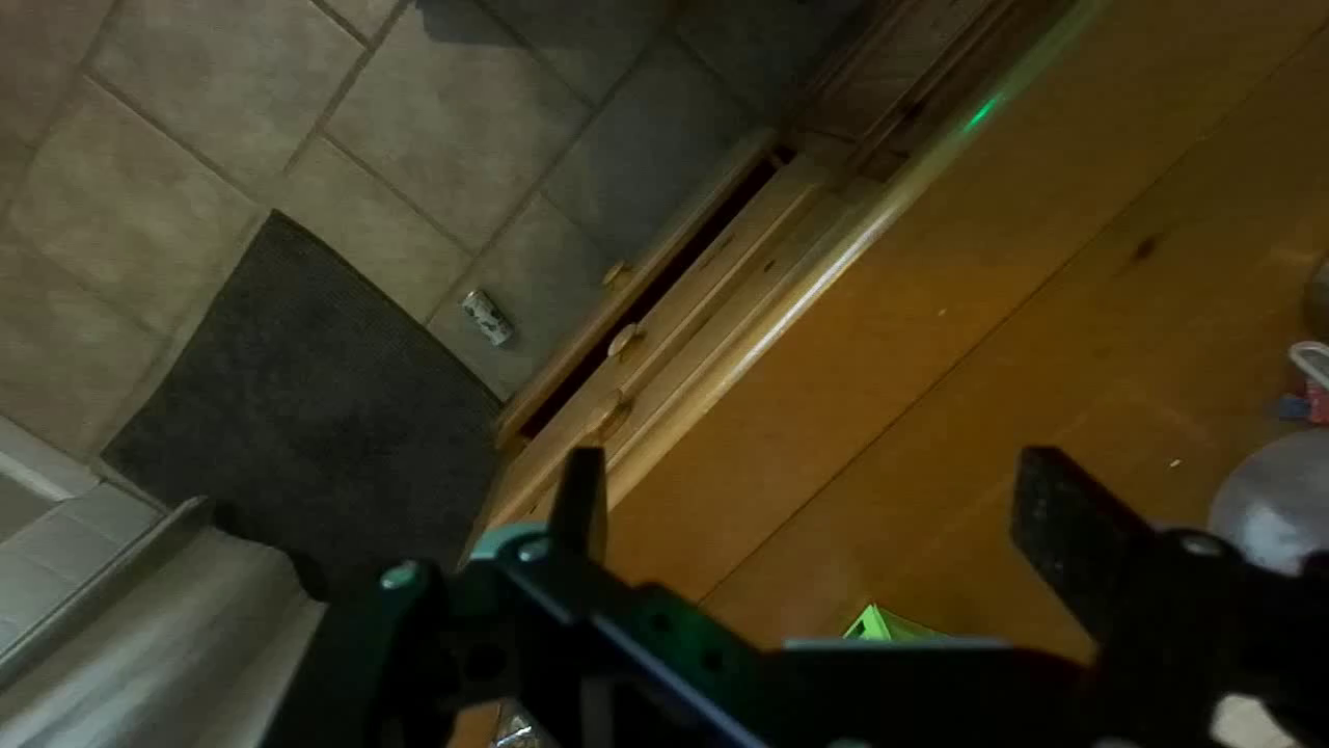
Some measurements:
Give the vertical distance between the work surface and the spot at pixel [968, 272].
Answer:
Approx. 0.0 cm
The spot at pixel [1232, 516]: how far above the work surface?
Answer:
Approx. 1.7 cm
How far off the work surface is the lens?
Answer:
Approx. 37.8 cm
